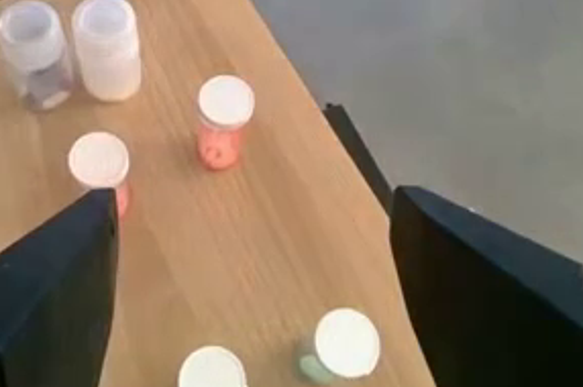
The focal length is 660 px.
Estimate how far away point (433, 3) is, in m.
1.66
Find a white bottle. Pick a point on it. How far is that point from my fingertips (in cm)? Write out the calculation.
Where the fingertips would meet: at (267, 212), depth: about 10.9 cm
White bottle: at (104, 35), depth: about 33.7 cm
Ahead = object depth - fingertip depth = 33.7 - 10.9 = 22.8 cm
Right of the fingertips: about -6.1 cm
Down from the fingertips: about -5.1 cm
Straight-line distance = sqrt(ahead^2 + right^2 + down^2) = sqrt(22.8^2 + (-6.1)^2 + (-5.1)^2) = 24.1 cm
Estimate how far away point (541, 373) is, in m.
0.07
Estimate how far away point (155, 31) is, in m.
0.40
